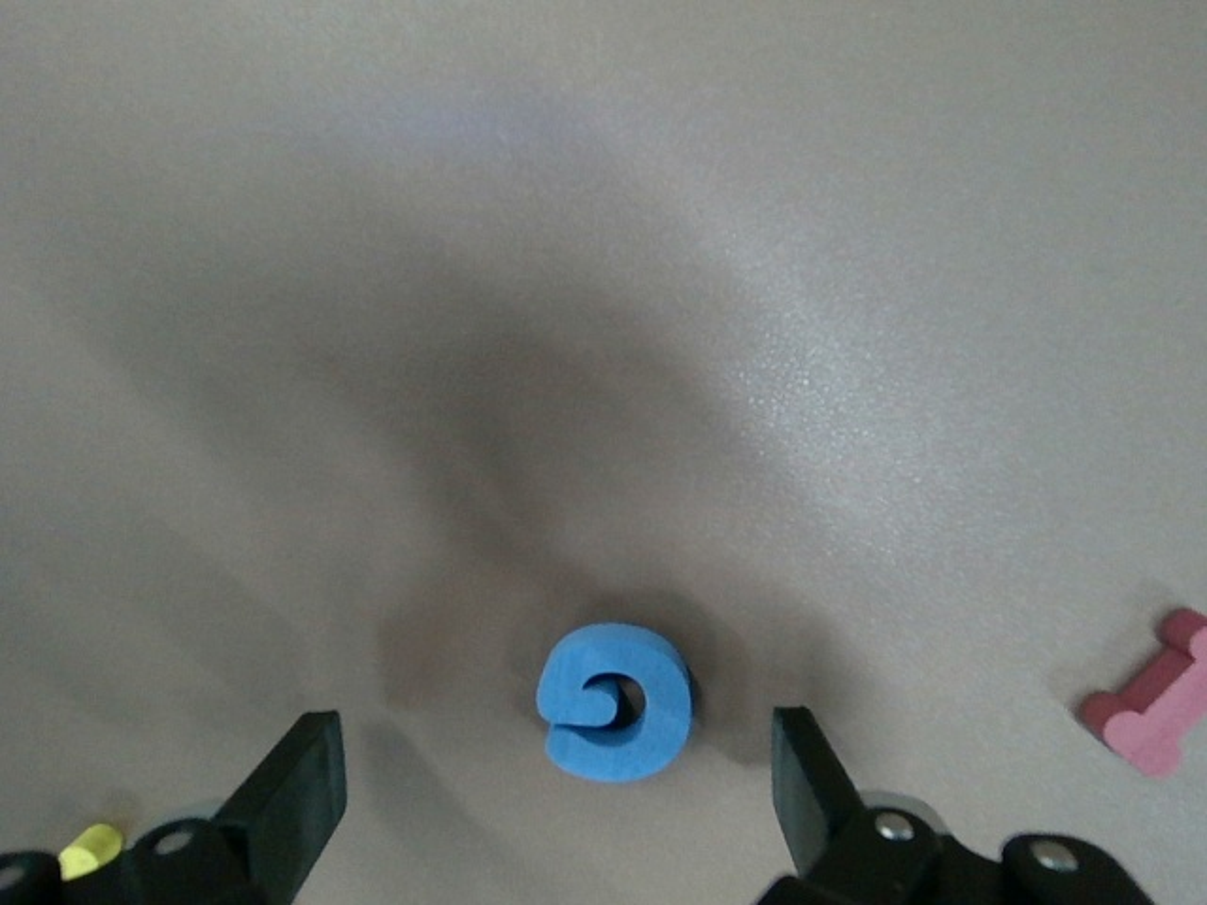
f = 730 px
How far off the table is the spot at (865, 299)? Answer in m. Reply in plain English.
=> Its height is 0.000 metres.
